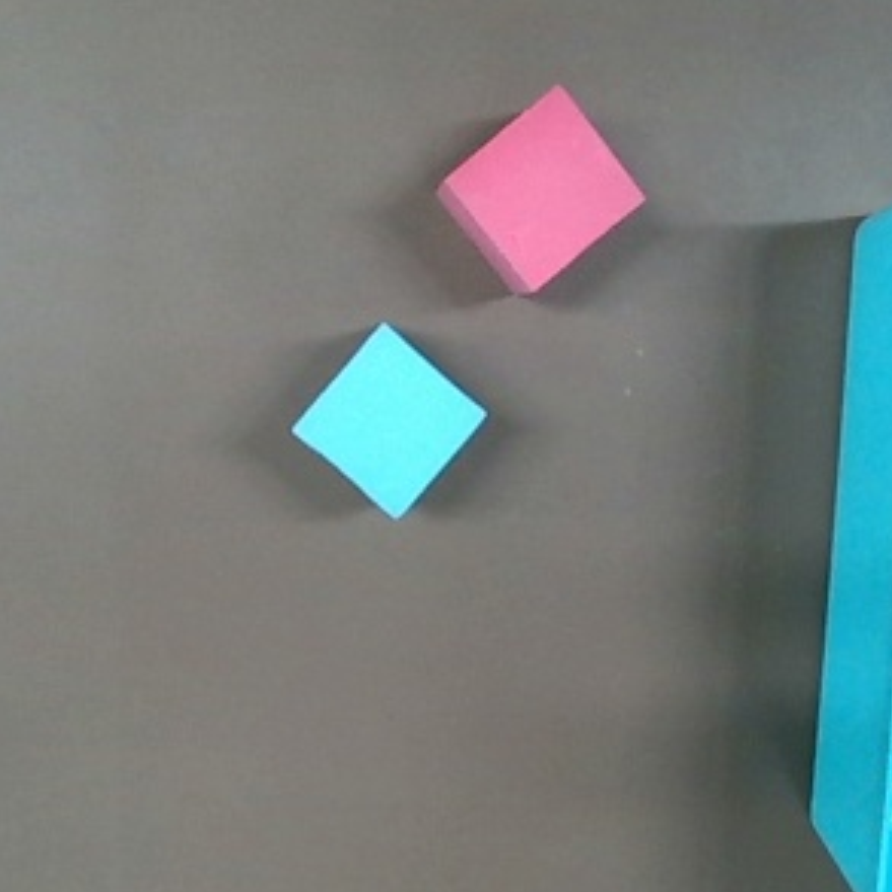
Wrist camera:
need width of the blue block at (x=388, y=424) Answer: 56mm
How far is the blue block at (x=388, y=424) from me, looking through this camera? Answer: 491mm
